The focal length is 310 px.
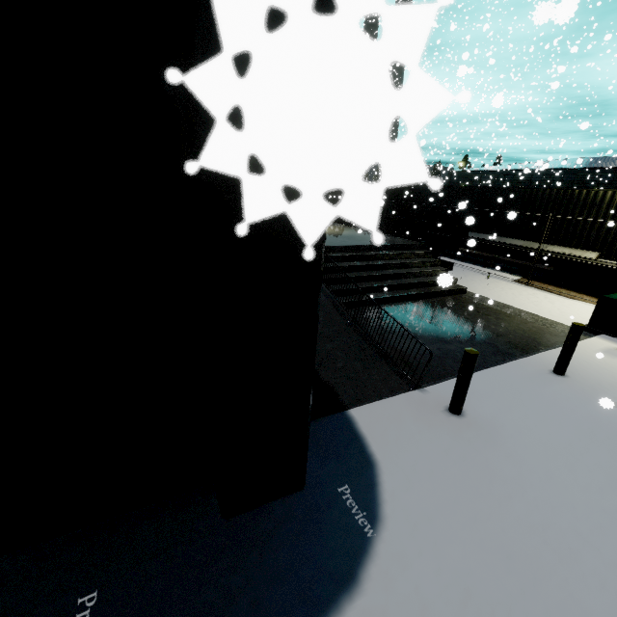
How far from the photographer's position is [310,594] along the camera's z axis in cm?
273

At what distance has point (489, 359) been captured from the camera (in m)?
7.18

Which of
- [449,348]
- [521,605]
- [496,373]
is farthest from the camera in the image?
[449,348]

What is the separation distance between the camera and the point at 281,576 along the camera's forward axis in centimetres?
285

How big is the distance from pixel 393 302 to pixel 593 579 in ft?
26.4

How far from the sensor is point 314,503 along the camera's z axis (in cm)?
352

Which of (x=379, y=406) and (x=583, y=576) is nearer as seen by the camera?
(x=583, y=576)

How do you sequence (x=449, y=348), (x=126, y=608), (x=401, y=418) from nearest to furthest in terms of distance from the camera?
(x=126, y=608) → (x=401, y=418) → (x=449, y=348)

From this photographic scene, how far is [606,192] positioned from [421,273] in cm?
797

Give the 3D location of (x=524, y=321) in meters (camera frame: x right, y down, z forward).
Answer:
(6.75, 0.41, 9.62)

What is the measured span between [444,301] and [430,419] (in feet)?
23.0

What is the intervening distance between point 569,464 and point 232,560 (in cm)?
458

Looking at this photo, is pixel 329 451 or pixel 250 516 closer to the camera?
pixel 250 516

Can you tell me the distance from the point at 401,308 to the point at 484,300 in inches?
151

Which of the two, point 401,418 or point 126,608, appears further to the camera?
point 401,418

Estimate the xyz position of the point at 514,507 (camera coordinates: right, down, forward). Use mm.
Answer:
(2429, 2349, 3641)

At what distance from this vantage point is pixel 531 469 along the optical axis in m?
4.17

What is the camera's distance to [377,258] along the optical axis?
39.7 ft

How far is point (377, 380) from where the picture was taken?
592cm

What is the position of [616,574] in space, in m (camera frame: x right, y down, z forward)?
(3.04, 2.62, 3.04)

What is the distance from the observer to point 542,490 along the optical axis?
388 cm

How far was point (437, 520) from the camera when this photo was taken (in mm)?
3441

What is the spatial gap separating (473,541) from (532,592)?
545 millimetres
